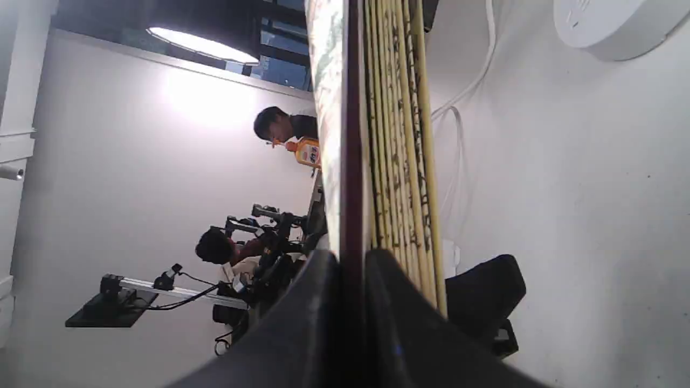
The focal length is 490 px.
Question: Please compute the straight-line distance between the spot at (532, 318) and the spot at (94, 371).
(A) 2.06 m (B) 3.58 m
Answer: (B) 3.58 m

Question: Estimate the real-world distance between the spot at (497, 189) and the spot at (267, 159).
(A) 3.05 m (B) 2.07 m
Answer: (A) 3.05 m

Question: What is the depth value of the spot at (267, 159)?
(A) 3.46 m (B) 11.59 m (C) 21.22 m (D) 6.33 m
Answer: (A) 3.46 m

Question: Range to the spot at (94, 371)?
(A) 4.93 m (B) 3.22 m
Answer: (B) 3.22 m

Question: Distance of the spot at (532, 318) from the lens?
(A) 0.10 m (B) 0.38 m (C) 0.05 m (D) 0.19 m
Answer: (B) 0.38 m

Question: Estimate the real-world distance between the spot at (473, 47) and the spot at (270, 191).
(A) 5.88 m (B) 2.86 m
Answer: (B) 2.86 m

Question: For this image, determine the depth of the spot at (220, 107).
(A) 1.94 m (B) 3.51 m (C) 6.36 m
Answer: (B) 3.51 m

